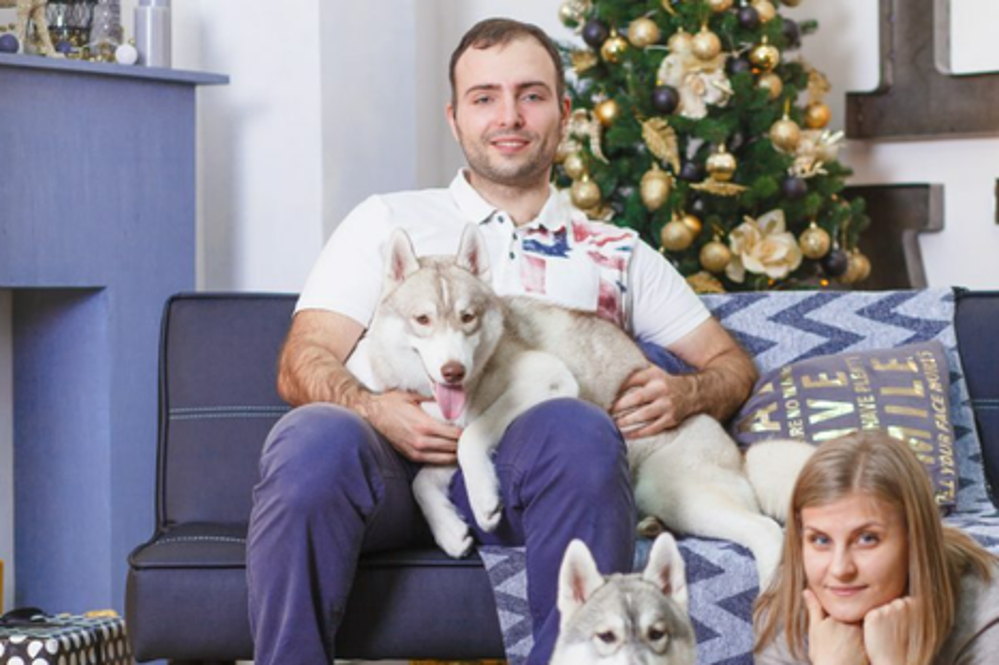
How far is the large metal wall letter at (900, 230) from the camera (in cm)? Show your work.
Edge pixels: (896, 183), (895, 289)
Real size ≈ 30.4 cm
Size in the image = sqrt((896 - 895)^2 + (289 - 183)^2) = 106 px
Focal length ≈ 1860 px
Distance from the camera = focal length * real size / size in the image = 1860 * 30.4 / 106 = 533.4 cm
